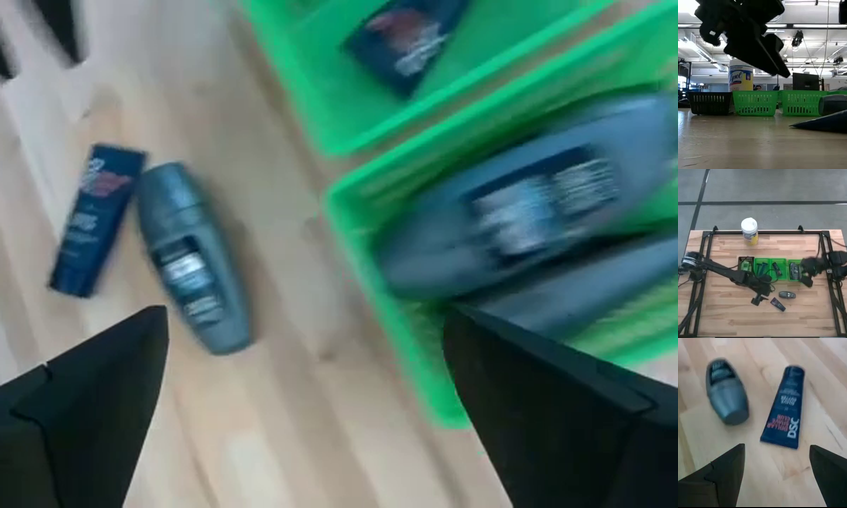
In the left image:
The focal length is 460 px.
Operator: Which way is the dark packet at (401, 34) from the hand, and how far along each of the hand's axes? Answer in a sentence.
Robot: Relative to the jaws and in their own frame, the dark packet at (401, 34) is 0.055 metres to the right, 0.078 metres up and 0.163 metres forward.
